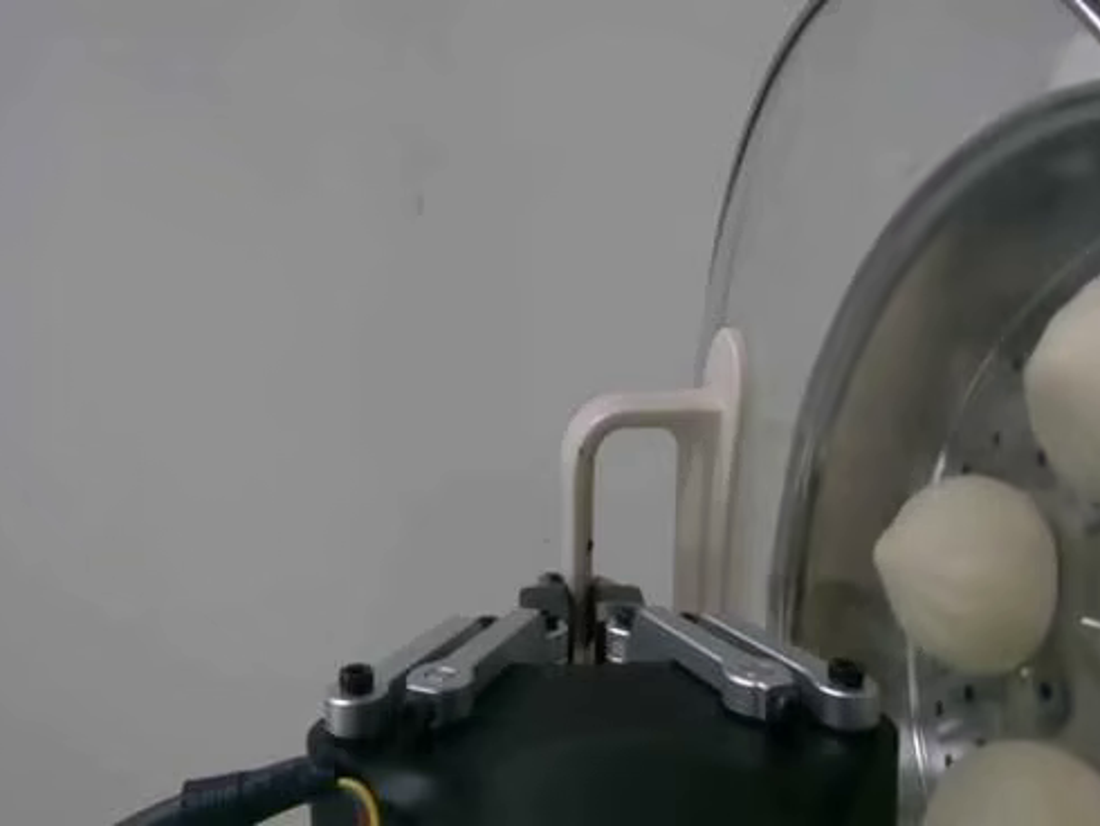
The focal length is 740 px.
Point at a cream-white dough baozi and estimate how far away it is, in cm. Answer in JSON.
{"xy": [964, 555], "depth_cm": 27.7}
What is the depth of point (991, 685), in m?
0.295
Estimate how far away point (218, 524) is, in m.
0.565
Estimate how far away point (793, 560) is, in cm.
35.9
